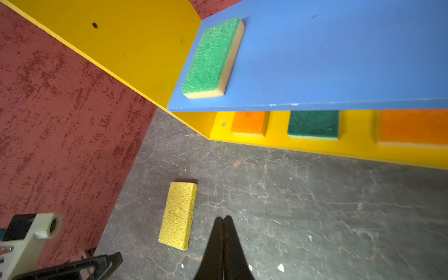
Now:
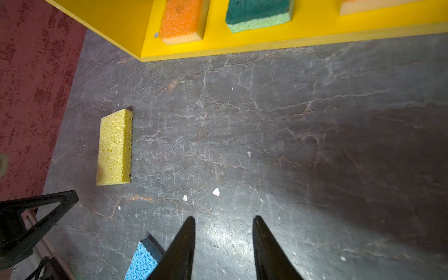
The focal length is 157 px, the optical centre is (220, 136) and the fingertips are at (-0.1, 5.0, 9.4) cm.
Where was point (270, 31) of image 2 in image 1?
[321, 143]
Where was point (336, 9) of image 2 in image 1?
[374, 141]
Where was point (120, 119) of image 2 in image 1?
[188, 191]
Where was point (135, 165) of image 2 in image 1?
[200, 227]
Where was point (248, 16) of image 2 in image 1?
[306, 134]
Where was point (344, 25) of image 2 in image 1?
[381, 151]
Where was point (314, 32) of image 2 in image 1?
[358, 152]
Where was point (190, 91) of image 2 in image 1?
[252, 172]
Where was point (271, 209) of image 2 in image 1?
out of view
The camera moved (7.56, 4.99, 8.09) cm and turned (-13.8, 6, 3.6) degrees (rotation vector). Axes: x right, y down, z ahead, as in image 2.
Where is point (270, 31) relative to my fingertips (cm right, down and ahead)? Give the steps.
Same point in image 1: (321, 143)
Lens distortion: small, but non-square pixels can throw off triangulation
Depth ≈ 17.4 cm
Right of the camera ≈ 5.5 cm
Down from the camera ≈ -10.9 cm
From the fingertips = (right, down, depth) - fingertips = (5.5, -10.9, 17.4) - (-0.1, 5.0, 9.4) = (5.6, -15.9, 8.0) cm
Between the fingers? no
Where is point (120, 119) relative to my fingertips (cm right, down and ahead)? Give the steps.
Same point in image 1: (188, 191)
Lens distortion: small
Without the rotation = (188, 191) rotated by (13.8, -6, -3.6) degrees = (175, 154)
Shift in x = 175 - 120 = 55 px
Pixels from centre = 175 - 220 = -45 px
Depth = (focal length · move right - pixels from centre · move ahead) / shift = (157 · 7.56 - (-45) · 8.09) / 55 = (1186.92 - (-364.05)) / 55 = 1550.97 / 55 = 28.2 cm
Right of the camera ≈ -18.0 cm
Down from the camera ≈ -2.9 cm
From the fingertips = (right, down, depth) - fingertips = (-18.0, -2.9, 28.2) - (-0.1, 5.0, 9.4) = (-17.9, -7.9, 18.8) cm
Between the fingers? no
